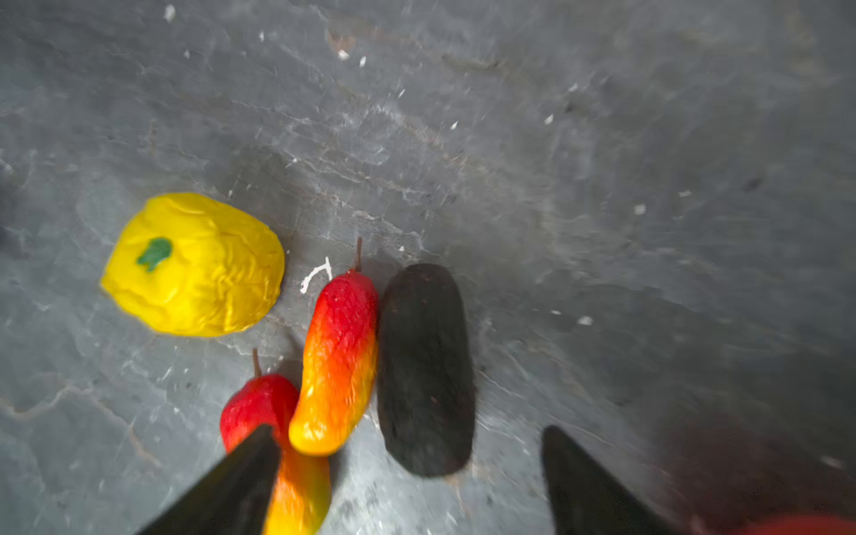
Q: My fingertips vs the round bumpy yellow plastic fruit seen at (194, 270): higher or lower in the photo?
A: Lower
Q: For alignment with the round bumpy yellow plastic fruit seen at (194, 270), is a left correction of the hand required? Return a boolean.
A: True
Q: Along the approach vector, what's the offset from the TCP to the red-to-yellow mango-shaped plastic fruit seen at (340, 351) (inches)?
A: Roughly 2.0 inches
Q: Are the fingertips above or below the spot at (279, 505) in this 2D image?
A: Above
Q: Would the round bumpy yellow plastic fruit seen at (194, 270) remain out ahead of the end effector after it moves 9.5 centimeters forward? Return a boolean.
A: False
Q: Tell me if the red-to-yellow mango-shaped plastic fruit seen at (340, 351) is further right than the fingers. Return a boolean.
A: False
